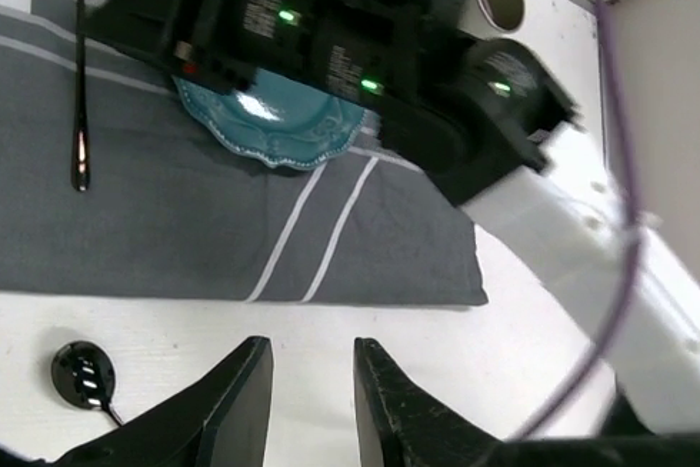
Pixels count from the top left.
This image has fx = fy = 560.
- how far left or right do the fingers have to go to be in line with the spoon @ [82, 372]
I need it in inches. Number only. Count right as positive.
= -6.1
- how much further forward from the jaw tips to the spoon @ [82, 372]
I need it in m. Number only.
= 0.103
